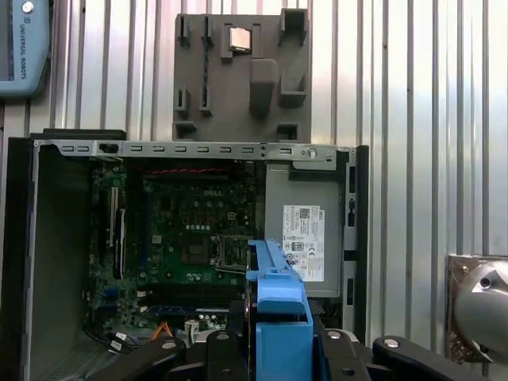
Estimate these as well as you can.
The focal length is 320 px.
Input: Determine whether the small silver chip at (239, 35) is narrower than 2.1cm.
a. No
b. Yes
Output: a
